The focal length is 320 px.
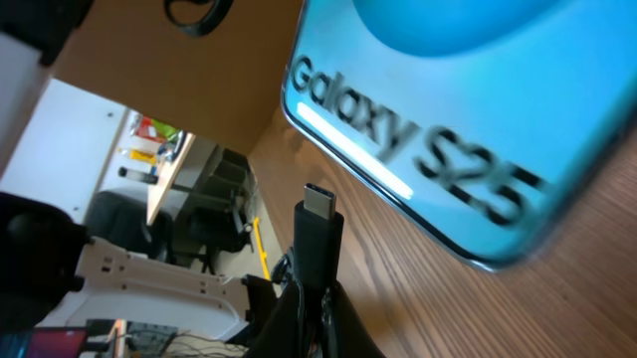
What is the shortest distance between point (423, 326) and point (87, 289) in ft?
1.153

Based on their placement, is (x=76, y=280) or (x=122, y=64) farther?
(x=122, y=64)

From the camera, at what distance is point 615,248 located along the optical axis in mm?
270

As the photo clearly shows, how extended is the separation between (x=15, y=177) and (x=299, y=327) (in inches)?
108.80

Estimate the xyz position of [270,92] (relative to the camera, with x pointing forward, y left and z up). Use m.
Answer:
(0.845, 0.118, 0.223)

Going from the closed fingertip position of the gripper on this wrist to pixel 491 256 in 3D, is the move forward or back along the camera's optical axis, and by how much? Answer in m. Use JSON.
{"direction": "back", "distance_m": 0.049}

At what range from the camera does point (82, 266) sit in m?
0.286

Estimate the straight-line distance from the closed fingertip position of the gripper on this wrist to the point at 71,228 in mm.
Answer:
304

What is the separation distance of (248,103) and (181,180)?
6.217 ft

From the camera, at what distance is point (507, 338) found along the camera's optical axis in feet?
1.025

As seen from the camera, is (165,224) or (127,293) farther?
(165,224)

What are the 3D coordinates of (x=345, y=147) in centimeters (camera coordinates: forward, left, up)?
(6.7, -0.6, 0.6)

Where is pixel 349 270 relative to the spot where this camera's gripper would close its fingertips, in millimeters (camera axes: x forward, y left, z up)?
(404, -53, -109)

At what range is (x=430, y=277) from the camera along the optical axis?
392 mm

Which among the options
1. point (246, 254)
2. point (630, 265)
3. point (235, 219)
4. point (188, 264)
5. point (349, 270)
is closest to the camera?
point (630, 265)

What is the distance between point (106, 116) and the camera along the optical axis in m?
2.098

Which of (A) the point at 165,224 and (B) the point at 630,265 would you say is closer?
(B) the point at 630,265

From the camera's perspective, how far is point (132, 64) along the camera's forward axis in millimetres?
694

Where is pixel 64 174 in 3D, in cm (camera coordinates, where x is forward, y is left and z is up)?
(215.8, 169.6, 2.3)

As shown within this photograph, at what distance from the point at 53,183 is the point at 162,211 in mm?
711

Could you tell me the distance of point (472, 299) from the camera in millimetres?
347

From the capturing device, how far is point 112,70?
687 mm

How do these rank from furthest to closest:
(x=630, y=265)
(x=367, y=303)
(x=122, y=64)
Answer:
(x=122, y=64) → (x=367, y=303) → (x=630, y=265)

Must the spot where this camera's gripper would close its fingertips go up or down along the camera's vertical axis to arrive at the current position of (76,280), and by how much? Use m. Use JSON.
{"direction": "down", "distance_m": 0.053}

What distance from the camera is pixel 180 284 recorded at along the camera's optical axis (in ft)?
1.166

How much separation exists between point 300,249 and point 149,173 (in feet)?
7.926

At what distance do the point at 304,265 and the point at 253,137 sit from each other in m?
0.840
